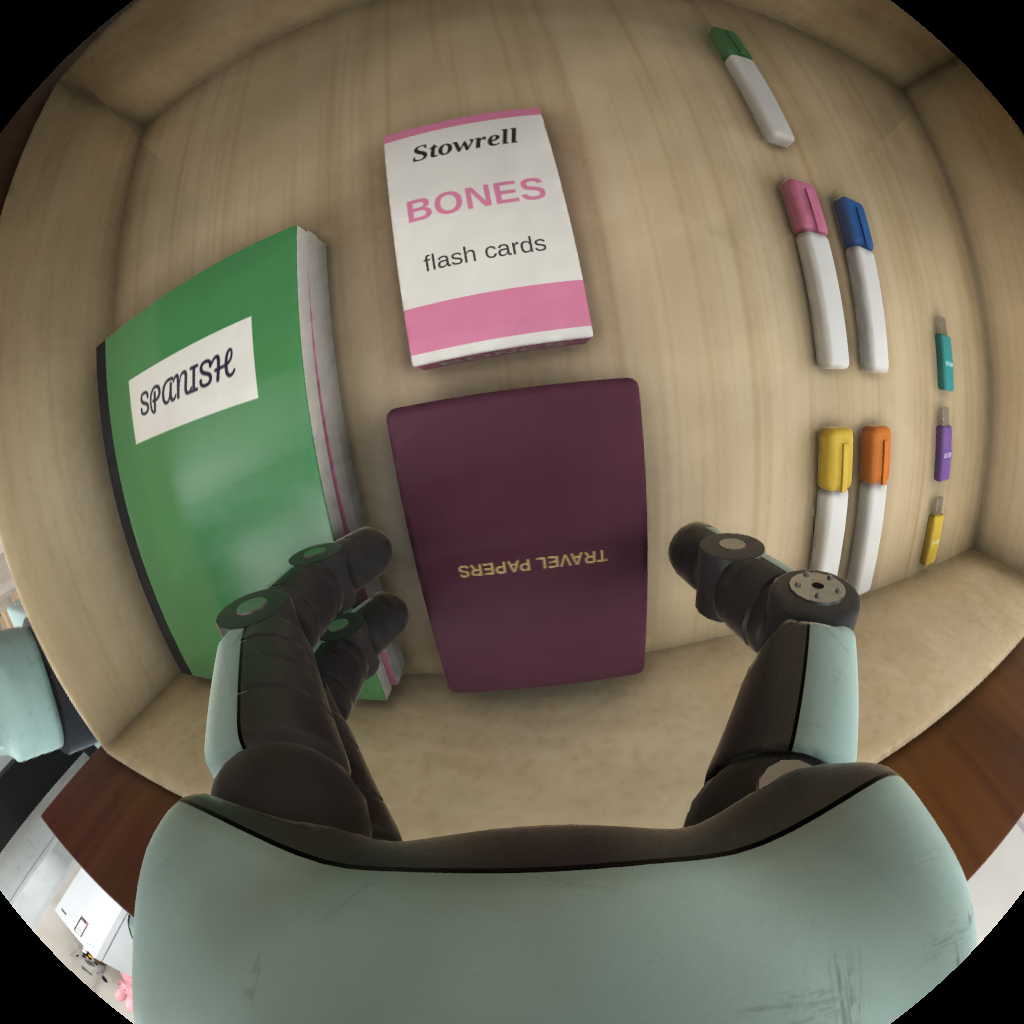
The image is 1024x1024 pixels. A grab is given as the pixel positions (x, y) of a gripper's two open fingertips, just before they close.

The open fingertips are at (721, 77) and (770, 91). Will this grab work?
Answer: Yes

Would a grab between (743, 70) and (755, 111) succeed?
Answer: No

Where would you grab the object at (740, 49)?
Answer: [[698, 65], [783, 94]]

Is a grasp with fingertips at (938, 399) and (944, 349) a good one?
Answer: No

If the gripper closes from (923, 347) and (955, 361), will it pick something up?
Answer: Yes

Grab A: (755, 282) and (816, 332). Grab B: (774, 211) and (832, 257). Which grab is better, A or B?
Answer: B

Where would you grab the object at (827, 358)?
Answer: [[779, 248], [837, 257]]

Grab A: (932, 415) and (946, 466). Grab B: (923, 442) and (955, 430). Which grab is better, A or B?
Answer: B

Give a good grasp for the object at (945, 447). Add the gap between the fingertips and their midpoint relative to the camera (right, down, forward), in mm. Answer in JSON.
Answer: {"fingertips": [[922, 462], [955, 451]], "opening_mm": 65, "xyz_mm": [334, -43, 161]}

